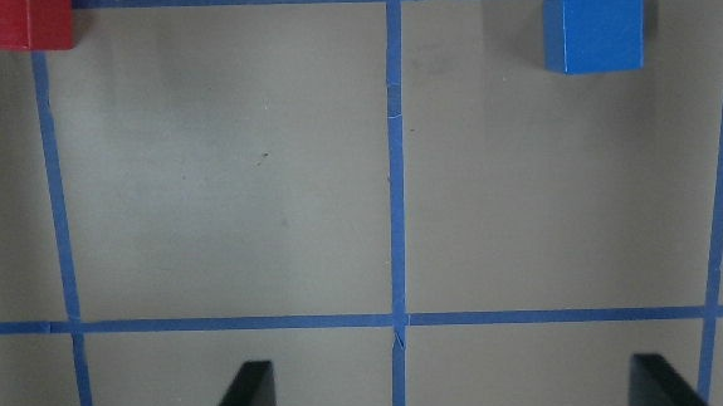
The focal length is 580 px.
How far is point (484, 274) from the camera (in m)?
0.438
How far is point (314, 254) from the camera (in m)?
0.434
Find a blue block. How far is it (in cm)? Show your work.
Location: (594, 28)
Edge pixels: (545, 33), (642, 29)
Size in the image = √((642 - 545)² + (33 - 29)²) = 97 px
Physical size ≈ 6.1 cm
Depth = focal length × physical size / size in the image = 580 × 6.1 / 97 = 36.5 cm
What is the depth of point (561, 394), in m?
0.458
